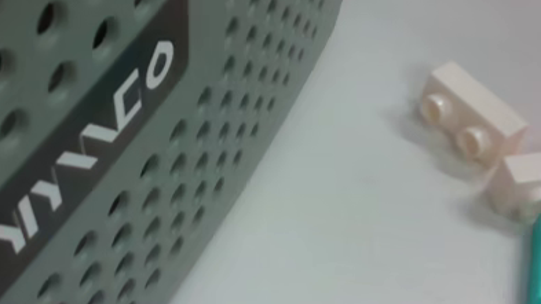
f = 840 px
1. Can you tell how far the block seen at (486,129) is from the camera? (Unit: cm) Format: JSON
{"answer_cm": 24.9}
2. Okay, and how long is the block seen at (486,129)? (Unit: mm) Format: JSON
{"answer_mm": 33}
